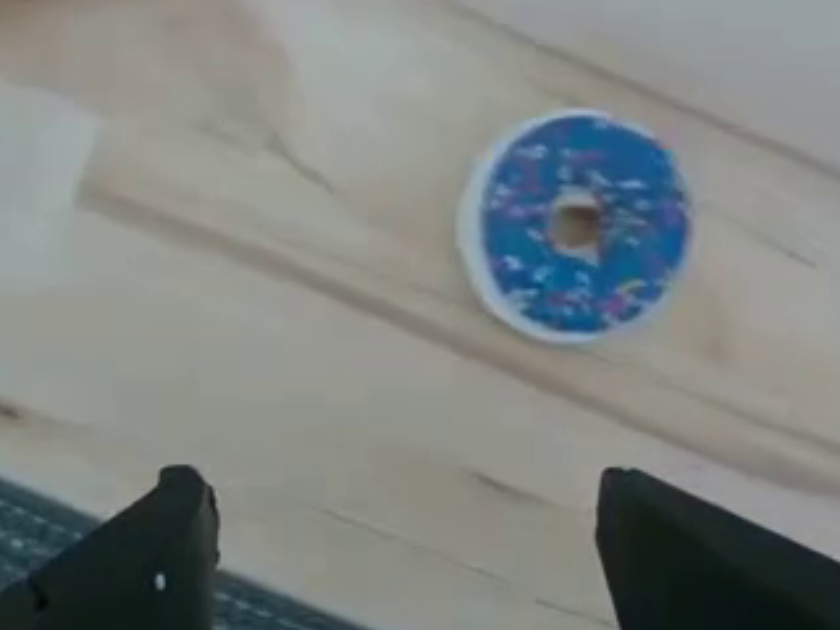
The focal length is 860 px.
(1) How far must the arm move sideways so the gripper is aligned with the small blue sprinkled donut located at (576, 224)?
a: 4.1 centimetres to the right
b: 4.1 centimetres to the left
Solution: a
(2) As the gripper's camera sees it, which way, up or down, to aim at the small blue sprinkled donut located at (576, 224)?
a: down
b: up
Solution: b
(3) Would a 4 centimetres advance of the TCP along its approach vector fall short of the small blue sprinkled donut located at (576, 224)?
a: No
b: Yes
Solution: b
